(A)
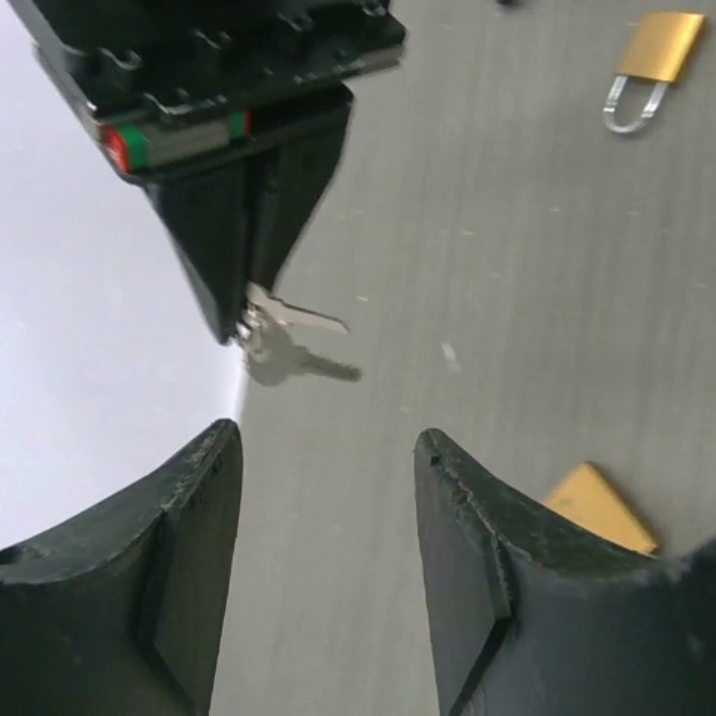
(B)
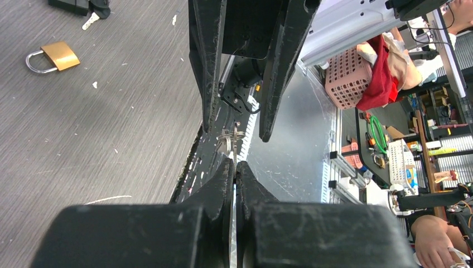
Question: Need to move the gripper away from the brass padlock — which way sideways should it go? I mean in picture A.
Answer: left

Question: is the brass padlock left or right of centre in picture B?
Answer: left

